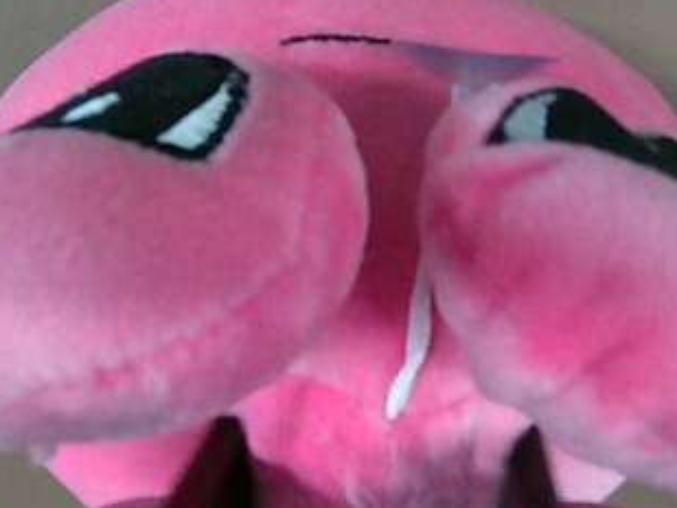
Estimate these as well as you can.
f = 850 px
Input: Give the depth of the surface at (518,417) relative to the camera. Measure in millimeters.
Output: Roughly 145mm from the viewpoint.
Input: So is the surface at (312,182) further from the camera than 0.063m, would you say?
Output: Yes.
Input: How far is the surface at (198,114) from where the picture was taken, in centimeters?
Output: Depth: 9.6cm.
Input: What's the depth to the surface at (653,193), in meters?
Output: Maybe 0.092m.
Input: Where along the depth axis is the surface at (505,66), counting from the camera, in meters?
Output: It's about 0.151m away.
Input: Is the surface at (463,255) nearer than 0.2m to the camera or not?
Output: Yes.
